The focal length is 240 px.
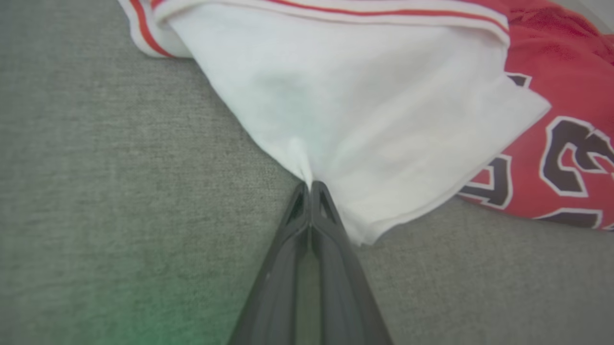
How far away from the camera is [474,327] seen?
0.296 feet

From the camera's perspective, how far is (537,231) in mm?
106

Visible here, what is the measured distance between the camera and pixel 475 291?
0.095 metres

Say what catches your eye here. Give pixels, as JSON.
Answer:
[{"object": "white sleeve", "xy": [364, 120]}]

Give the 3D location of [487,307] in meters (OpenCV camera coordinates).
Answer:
(0.075, 0.053, 0.094)

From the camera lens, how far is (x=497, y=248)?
10.1 centimetres

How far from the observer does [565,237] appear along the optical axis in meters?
0.111

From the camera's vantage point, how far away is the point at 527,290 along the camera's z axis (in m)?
0.100

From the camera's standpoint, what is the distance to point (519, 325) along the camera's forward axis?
95mm

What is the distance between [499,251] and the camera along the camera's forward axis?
10.1 centimetres

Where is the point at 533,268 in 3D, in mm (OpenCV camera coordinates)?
(106, 41, 104)
